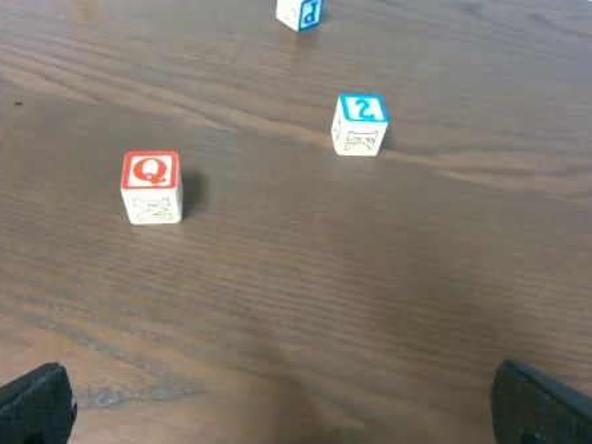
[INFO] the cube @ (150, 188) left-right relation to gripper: left
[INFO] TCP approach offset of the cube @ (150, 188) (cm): 15.1
